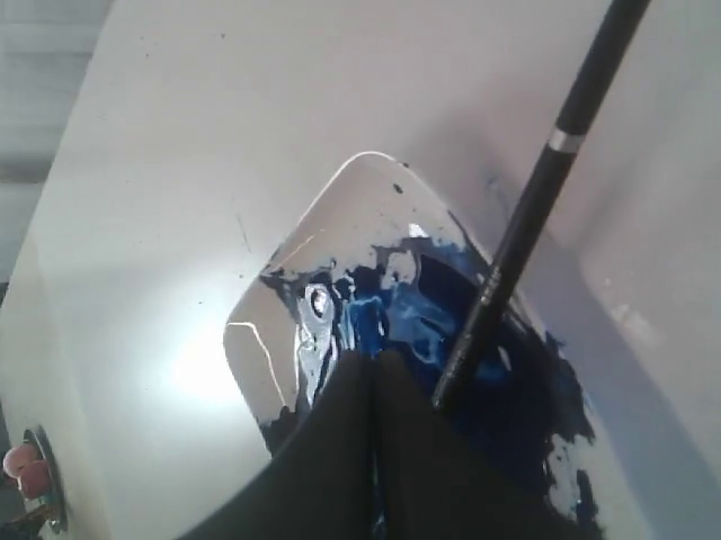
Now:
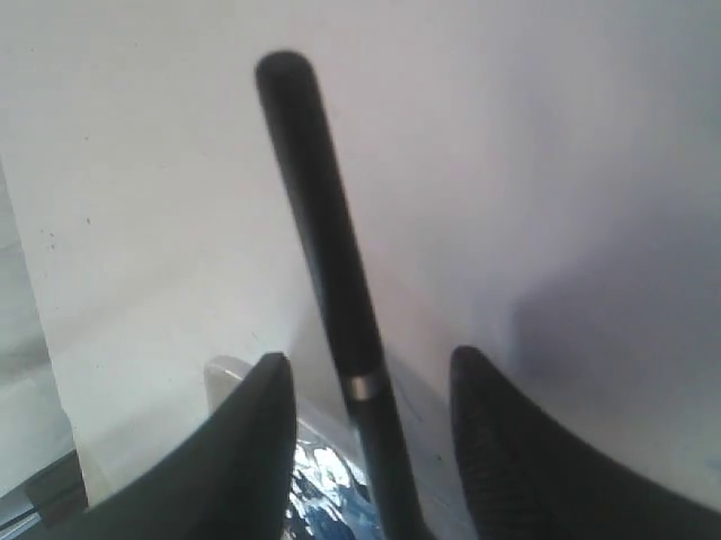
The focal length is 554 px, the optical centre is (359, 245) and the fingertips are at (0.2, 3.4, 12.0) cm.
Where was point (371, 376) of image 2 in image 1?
[574, 137]
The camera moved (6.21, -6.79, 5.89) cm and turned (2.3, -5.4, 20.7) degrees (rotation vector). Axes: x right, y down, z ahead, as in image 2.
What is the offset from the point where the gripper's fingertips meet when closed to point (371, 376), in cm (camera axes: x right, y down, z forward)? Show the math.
In image 1: (574, 137)
Lens distortion: small
With the camera's turn undone = (574, 137) rotated by (-2.3, 5.4, -20.7) degrees = (582, 76)
Parallax in y = 76 - 376 = -300 px
Pixels from centre = 76 - 245 = -169 px
Depth = (focal length × move down - pixels from centre × move ahead) / parallax = (554 × (-6.79) - (-169) × 5.89) / (-300) = (-3761.66 - (-995.41)) / (-300) = -2766.25 / (-300) = 9.2 cm
Right of the camera = (x - centre x) × depth / focal length = (371 - 359) × 9.2 / 554 = 0.2 cm
Down from the camera = (y - centre y) × depth / focal length = (376 - 245) × 9.2 / 554 = 2.2 cm
Offset = (right, down, depth) - fingertips = (0.2, 2.2, 9.2) - (0.2, 3.4, 12.0) = (0.0, -1.2, -2.8) cm
Would the fingertips close on that exact spot? no
